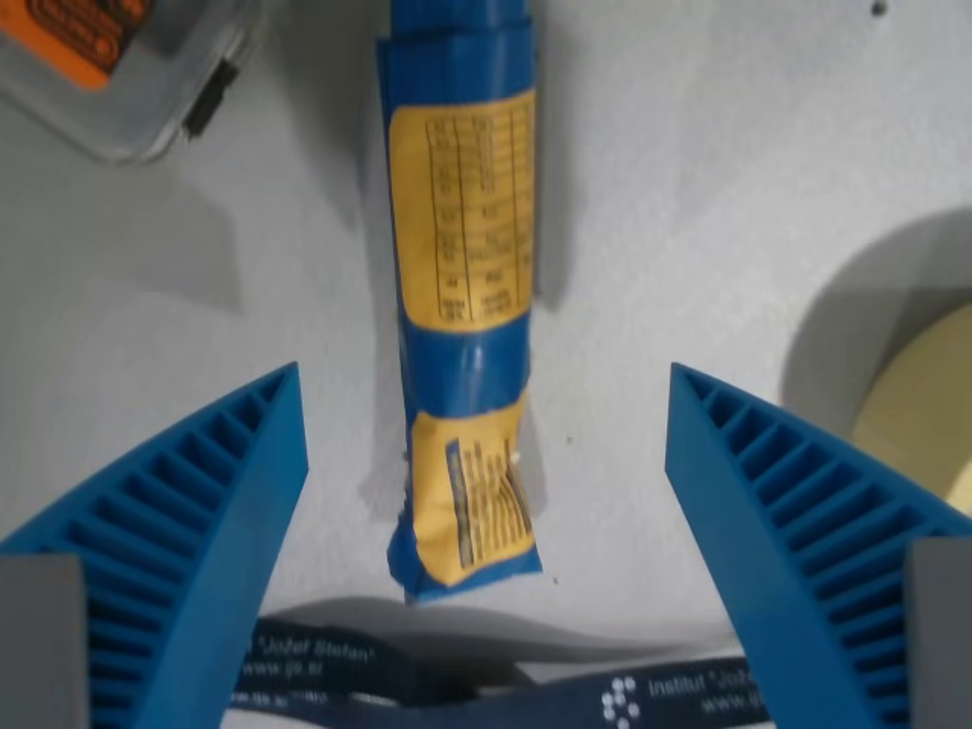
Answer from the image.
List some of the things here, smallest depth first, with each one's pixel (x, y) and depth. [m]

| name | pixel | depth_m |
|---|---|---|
| blue yellow wrapper tube | [457, 76] | 0.183 |
| clear plastic case | [120, 81] | 0.198 |
| pale yellow round object | [916, 419] | 0.228 |
| dark blue lanyard | [330, 679] | 0.269 |

